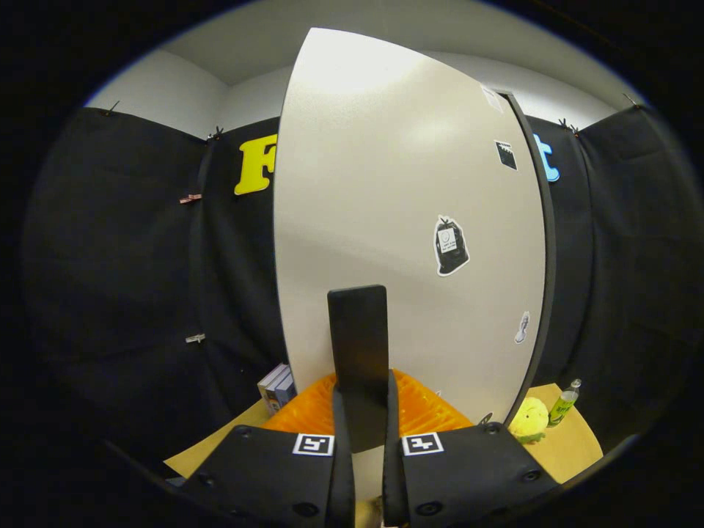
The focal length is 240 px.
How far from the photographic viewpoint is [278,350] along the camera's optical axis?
2.790 ft

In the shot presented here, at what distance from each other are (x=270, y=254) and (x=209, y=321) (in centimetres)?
44.4

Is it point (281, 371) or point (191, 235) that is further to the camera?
point (191, 235)

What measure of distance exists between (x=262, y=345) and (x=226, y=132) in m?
1.092

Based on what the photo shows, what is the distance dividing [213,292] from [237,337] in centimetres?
23.2

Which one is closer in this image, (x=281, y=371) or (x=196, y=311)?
(x=281, y=371)

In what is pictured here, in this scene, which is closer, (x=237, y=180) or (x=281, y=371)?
(x=281, y=371)

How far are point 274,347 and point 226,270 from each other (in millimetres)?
389

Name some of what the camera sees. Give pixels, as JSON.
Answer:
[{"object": "shoe cabinet door", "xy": [401, 219]}]

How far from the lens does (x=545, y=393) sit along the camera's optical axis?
49.8 centimetres

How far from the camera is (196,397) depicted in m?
0.714

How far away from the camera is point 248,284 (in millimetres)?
849

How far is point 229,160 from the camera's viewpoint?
2.753ft

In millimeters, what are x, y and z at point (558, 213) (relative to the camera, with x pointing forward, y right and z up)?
(662, 797, 241)

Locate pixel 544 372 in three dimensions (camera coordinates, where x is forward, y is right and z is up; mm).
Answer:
(708, 854, -551)

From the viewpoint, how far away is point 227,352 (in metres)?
0.871

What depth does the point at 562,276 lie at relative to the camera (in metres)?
0.678

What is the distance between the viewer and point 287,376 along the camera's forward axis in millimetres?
530
